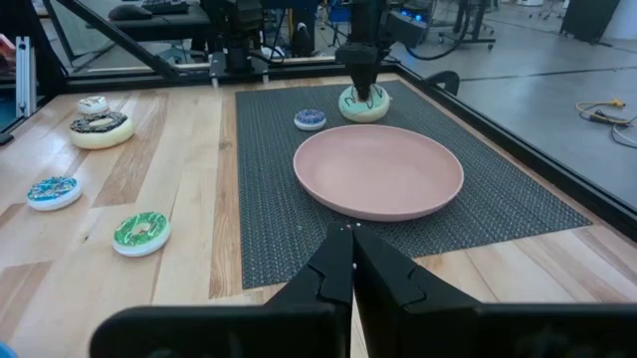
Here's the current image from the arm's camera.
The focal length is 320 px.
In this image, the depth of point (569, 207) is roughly 35 centimetres.
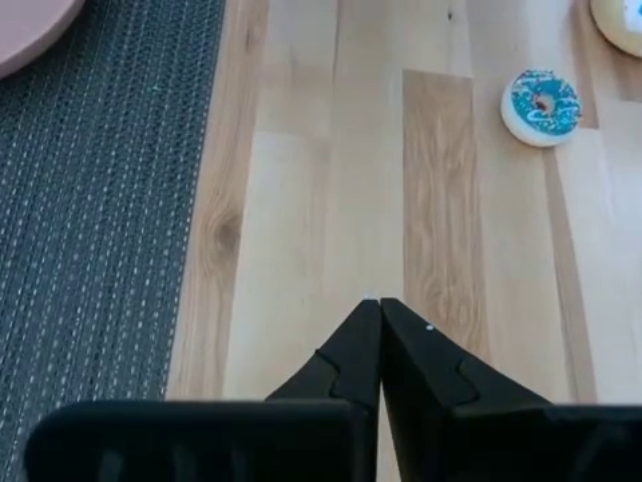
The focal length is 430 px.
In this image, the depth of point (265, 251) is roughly 23 centimetres.
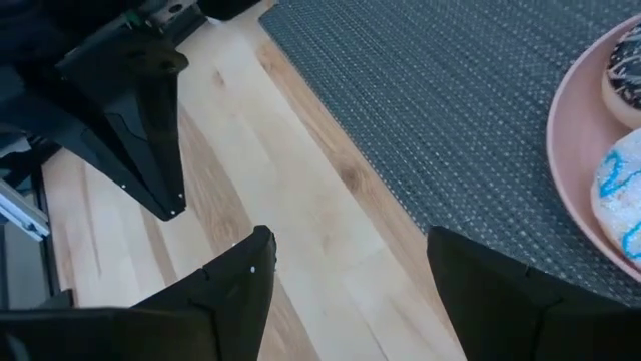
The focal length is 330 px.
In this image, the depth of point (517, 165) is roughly 23 centimetres.
